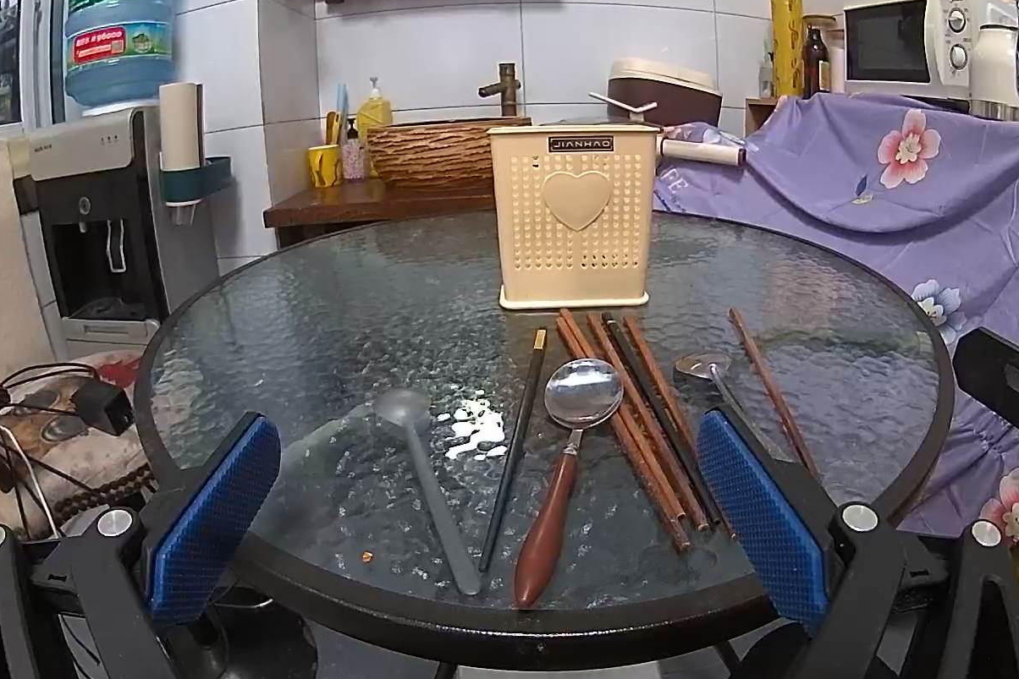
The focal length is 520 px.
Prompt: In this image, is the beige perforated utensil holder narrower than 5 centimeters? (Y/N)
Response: N

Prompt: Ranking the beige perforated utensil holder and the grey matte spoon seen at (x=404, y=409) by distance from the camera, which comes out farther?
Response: The beige perforated utensil holder

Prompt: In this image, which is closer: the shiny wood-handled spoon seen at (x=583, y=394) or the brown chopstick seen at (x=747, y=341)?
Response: The shiny wood-handled spoon

